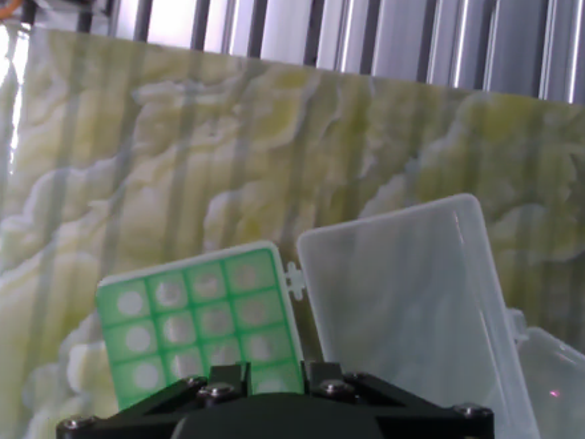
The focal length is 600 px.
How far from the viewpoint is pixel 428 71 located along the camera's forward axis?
1.376 feet

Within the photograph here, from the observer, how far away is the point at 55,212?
16.09 inches

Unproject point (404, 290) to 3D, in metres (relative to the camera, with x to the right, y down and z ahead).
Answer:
(0.076, 0.048, 0.410)

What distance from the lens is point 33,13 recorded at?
415 mm

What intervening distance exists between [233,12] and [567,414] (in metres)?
0.36

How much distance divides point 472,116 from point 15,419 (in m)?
0.37

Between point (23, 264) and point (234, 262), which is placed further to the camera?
point (23, 264)

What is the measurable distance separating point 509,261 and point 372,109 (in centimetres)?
13.9

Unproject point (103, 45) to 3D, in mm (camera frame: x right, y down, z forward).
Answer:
(-131, -120, 413)

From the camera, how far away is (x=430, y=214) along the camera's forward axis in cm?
41.0

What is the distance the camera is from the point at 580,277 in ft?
1.35

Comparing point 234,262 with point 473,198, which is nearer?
point 234,262

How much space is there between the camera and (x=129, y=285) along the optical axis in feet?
0.90

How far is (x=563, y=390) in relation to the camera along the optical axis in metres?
0.41

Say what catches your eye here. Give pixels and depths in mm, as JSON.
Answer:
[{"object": "hinged lid", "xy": [410, 303], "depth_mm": 410}]

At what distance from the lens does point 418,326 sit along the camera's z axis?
41.0cm

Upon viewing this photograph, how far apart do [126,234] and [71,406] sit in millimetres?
119
